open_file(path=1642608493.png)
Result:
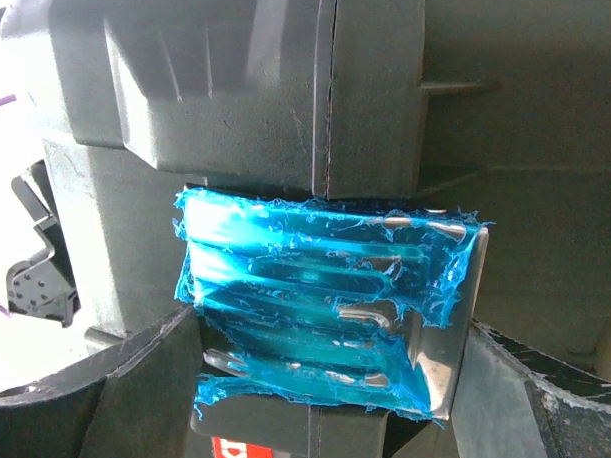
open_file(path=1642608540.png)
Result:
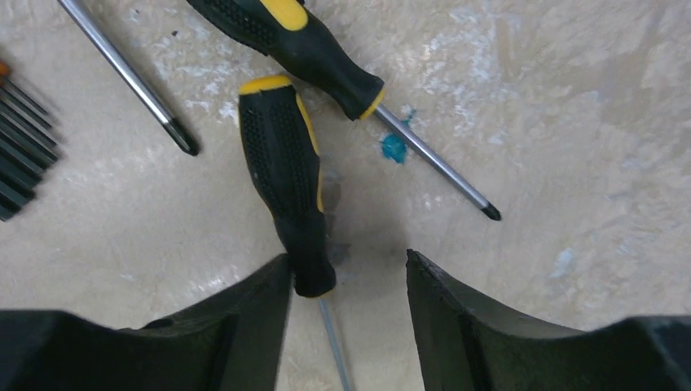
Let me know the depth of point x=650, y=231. 0.163 m
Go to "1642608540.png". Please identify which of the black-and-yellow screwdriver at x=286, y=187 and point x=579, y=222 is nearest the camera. The black-and-yellow screwdriver at x=286, y=187
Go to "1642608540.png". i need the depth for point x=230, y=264 0.150 m
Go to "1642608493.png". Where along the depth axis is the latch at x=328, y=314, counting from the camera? 0.109 m
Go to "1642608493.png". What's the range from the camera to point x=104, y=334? 0.155 m
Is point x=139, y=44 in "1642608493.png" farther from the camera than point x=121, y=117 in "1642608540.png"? No
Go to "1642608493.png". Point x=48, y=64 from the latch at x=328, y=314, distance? 0.095 m
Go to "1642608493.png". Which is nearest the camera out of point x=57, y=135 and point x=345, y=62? Point x=345, y=62
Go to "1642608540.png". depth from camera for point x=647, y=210 0.159 m
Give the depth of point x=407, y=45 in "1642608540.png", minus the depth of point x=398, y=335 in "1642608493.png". 0.023 m
